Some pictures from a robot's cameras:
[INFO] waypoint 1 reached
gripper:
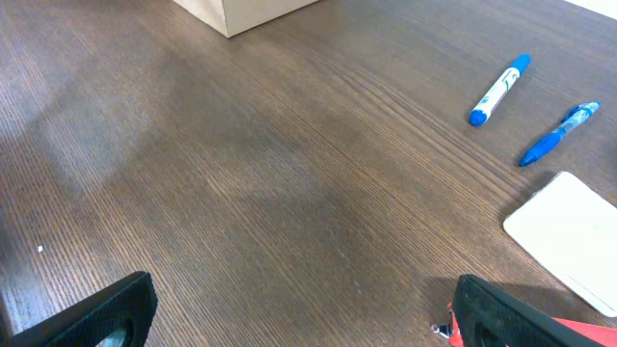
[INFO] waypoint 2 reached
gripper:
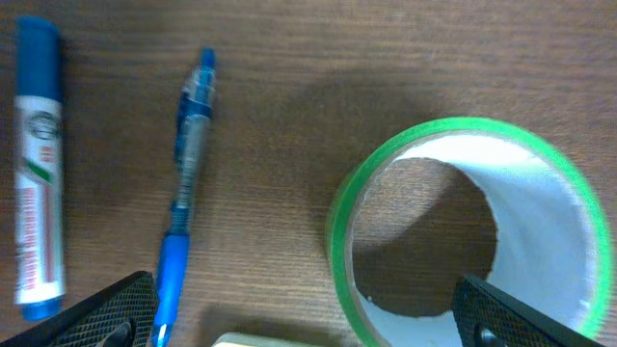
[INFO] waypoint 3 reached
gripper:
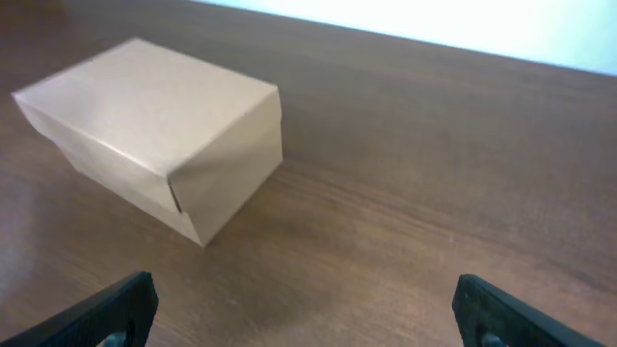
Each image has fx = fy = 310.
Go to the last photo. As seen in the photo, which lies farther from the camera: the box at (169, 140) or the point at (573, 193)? the point at (573, 193)
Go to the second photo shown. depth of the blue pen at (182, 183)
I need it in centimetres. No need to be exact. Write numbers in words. fourteen centimetres
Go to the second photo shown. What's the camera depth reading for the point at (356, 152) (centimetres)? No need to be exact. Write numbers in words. fifteen centimetres
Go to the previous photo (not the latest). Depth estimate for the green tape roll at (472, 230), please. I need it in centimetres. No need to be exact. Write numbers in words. fifteen centimetres
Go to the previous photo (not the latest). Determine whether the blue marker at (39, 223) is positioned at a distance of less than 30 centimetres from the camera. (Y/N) Y
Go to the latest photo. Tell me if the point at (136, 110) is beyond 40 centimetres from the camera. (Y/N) N
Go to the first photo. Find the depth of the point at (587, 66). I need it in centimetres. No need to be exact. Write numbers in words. thirty-seven centimetres
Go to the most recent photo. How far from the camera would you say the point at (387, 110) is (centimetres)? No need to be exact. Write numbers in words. forty-three centimetres
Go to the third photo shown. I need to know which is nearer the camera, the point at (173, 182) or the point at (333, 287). the point at (173, 182)
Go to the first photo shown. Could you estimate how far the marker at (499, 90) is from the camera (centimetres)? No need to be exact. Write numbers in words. thirty-one centimetres
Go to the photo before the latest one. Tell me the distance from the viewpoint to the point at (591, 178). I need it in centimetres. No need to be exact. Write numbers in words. fifteen centimetres
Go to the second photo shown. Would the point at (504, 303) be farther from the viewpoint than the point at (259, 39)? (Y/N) N
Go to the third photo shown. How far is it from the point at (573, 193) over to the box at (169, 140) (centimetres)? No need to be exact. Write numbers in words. forty-one centimetres
